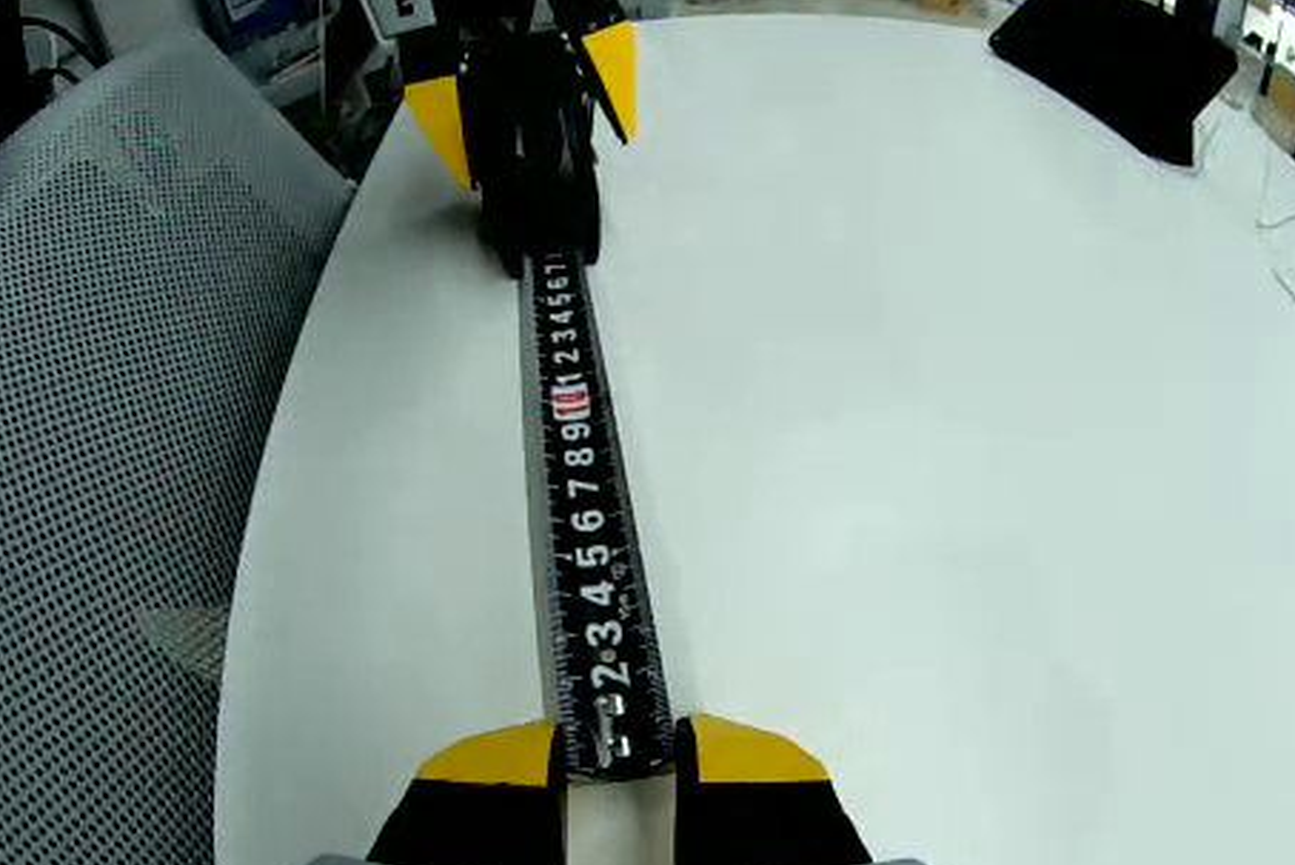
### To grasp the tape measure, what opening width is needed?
Close to 2.5 centimetres.

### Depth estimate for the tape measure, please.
Depth: 11.7 centimetres.

